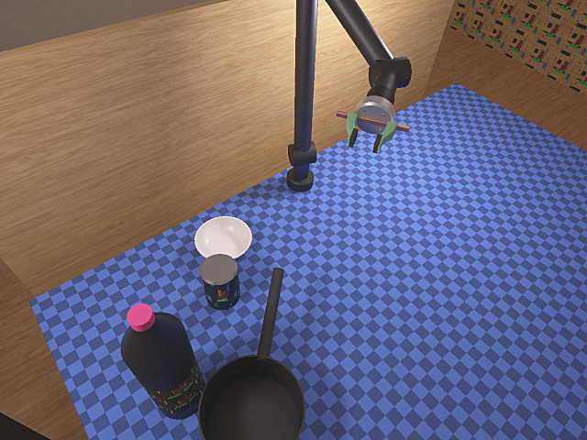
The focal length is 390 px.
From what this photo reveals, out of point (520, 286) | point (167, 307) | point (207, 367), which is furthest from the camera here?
point (520, 286)

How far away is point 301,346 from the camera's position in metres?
0.793

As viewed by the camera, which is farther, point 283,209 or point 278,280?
point 283,209

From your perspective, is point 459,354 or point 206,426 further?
point 459,354

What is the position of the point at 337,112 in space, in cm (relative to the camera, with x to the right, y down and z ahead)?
(7.8, -18.8, 68.8)

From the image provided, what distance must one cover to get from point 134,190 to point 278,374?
0.580 meters

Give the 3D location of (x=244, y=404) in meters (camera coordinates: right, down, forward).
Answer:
(-0.089, 0.334, 0.713)

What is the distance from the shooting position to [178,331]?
0.542 metres

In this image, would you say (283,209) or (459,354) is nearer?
(459,354)

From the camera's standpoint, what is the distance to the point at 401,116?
132.9 centimetres

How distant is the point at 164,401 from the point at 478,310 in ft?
2.168

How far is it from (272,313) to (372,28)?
0.554 metres

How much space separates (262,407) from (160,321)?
306mm

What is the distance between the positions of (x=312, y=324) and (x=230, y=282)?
0.197 meters

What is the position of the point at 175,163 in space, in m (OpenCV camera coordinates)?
(-0.304, -0.145, 1.017)

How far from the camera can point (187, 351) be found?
56.4 cm

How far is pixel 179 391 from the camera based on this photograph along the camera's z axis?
1.973 ft

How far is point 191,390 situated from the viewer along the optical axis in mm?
631

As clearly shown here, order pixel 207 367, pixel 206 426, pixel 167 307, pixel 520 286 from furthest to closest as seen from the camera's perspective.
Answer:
pixel 520 286, pixel 167 307, pixel 207 367, pixel 206 426

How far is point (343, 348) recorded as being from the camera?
79.3 cm

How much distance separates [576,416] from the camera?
2.393 ft

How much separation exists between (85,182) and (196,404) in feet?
1.770

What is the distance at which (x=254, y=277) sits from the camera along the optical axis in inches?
35.15
